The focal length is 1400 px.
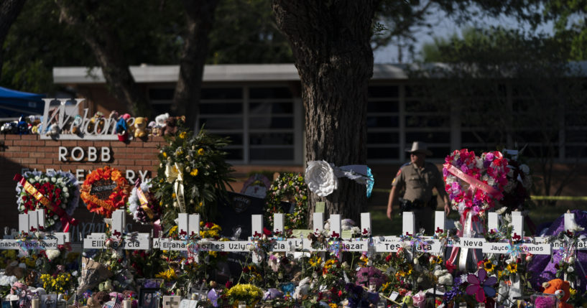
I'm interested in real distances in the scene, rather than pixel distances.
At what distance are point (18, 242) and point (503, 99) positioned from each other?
2208 centimetres

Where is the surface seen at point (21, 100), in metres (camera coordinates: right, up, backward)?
(-5.18, 1.02, -26.55)

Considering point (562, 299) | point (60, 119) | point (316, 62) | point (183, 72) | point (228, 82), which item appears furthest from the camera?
point (228, 82)

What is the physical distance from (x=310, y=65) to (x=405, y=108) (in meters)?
24.9

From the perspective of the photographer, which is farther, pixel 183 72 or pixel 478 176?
pixel 183 72

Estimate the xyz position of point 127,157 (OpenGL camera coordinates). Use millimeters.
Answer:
(-2096, -45, -17641)

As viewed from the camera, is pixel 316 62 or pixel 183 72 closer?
pixel 316 62

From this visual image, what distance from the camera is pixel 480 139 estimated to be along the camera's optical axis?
35.3m

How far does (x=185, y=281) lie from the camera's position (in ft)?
39.5

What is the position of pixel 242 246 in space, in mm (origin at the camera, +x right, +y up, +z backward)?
(-445, -809, -12187)

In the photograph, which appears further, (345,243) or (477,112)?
(477,112)

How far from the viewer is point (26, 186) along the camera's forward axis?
49.4 ft

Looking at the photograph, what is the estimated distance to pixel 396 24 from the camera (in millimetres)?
43844

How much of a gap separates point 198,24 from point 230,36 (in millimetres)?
22122

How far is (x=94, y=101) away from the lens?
37.3 meters

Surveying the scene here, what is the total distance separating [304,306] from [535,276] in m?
2.35

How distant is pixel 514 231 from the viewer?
11.5 meters

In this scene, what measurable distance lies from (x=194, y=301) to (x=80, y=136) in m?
7.12

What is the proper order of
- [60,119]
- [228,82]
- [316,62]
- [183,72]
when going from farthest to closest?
[228,82], [183,72], [60,119], [316,62]

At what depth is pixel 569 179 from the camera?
3562 cm

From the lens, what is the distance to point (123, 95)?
2902 centimetres

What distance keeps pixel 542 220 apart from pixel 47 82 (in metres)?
25.0

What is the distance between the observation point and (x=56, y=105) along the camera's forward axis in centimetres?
1823
